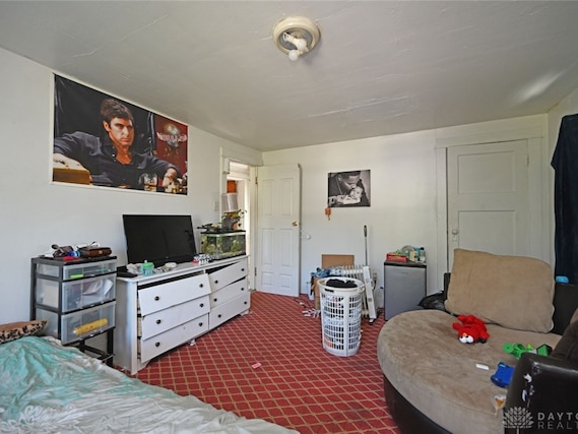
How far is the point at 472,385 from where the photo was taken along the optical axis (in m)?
1.15

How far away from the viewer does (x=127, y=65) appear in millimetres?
1915

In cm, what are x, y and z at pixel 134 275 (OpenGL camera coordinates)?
(-123, -47, -210)

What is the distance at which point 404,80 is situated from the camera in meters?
2.13

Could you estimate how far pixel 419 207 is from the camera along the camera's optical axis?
3439 millimetres

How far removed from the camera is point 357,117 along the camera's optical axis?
291 centimetres

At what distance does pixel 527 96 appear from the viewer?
2412 millimetres

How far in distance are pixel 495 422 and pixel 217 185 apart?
3.27m

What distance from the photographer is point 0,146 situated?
5.66 feet

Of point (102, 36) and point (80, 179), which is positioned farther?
point (80, 179)

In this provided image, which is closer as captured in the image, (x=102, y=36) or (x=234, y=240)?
(x=102, y=36)

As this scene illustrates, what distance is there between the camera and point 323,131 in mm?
3411

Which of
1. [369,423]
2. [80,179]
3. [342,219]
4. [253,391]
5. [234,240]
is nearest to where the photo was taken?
[369,423]

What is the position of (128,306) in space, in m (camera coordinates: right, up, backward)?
(-1.24, -0.69, -2.04)

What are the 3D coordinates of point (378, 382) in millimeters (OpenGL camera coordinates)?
(645, -1193, -1894)

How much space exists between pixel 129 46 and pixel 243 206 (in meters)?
3.53

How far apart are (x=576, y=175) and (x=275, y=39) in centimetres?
259

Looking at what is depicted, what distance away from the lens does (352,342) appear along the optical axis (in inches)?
90.0

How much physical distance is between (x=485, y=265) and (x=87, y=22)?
3021 millimetres

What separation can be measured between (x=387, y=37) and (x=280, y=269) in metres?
3.32

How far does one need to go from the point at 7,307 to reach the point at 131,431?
5.35ft

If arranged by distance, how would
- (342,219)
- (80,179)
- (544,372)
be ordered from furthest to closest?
(342,219) > (80,179) > (544,372)

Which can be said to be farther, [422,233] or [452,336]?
[422,233]
